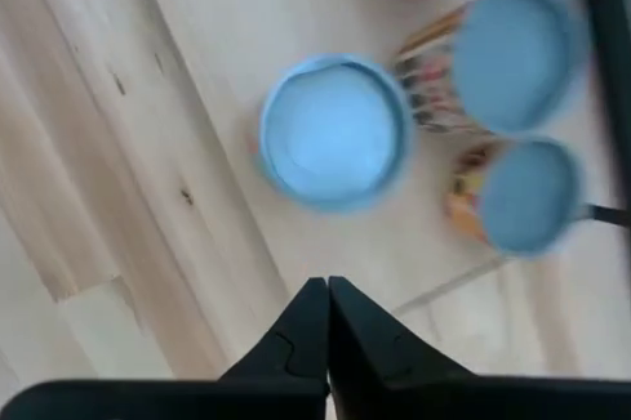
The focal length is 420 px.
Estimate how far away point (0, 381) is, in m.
0.267
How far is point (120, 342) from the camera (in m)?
0.278
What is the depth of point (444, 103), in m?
0.200
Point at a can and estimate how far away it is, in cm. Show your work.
Pixel: (515, 192)
Endpoints: (445, 197), (581, 197)
Apparent size = 581 − 445 = 136 px
Actual size ≈ 7.5 cm
Depth = focal length × actual size ÷ apparent size = 420 × 7.5 ÷ 136 = 23.2 cm
